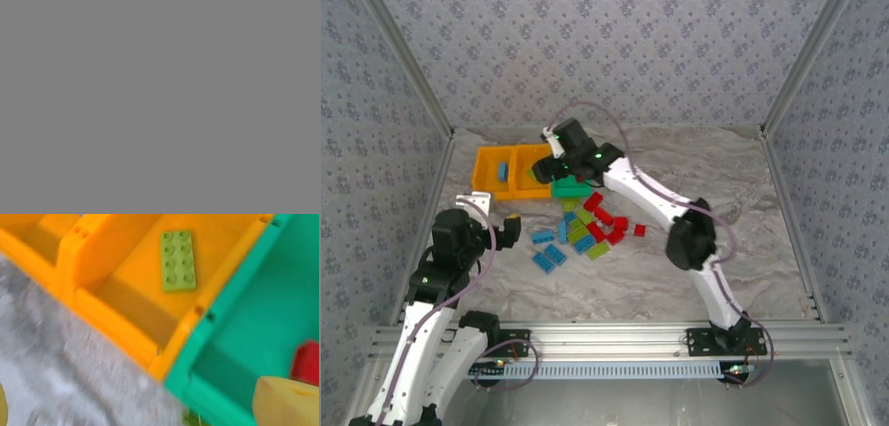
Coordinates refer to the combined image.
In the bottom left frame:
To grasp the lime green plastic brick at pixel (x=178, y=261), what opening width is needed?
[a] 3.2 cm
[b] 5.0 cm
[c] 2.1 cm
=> a
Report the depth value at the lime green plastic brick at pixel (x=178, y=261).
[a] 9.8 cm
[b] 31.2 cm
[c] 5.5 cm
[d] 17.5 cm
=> b
